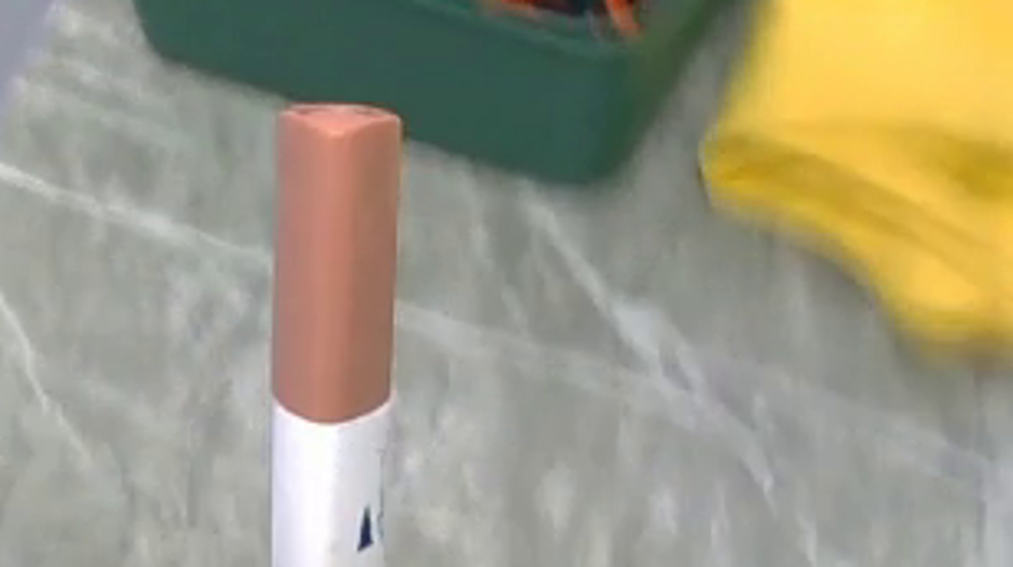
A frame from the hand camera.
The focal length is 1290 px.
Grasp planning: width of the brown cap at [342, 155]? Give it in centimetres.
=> Around 1.2cm, I'd say.
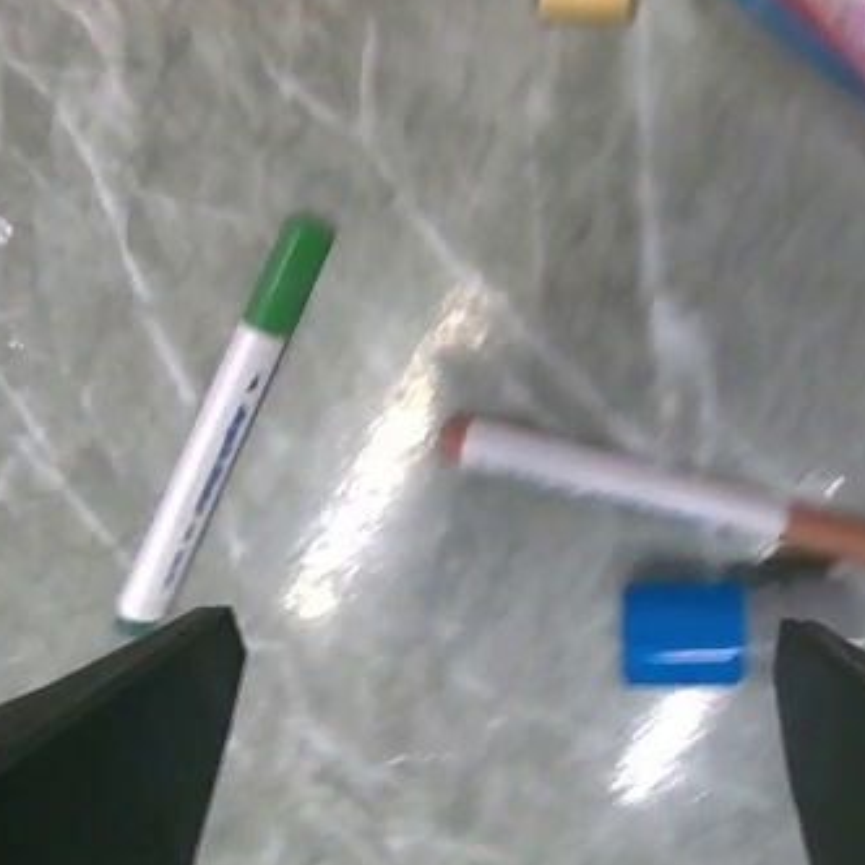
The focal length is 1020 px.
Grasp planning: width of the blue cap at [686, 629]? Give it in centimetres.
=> Around 3.1cm, I'd say.
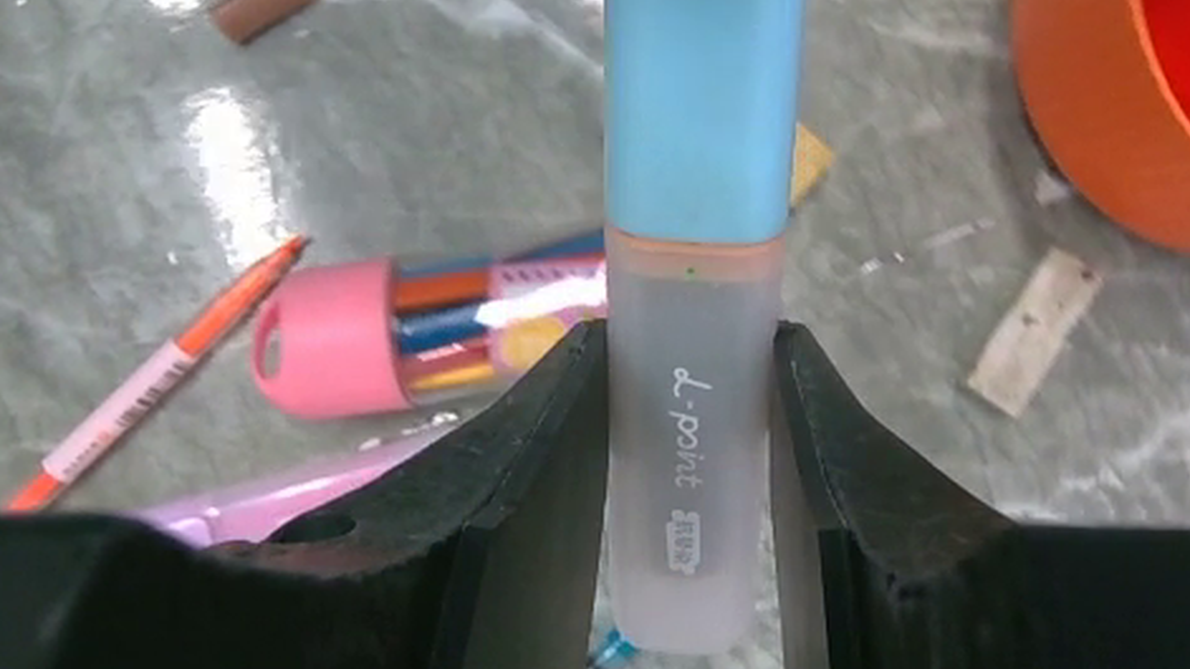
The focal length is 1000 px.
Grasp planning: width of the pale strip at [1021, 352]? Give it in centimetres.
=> Around 2.1cm, I'd say.
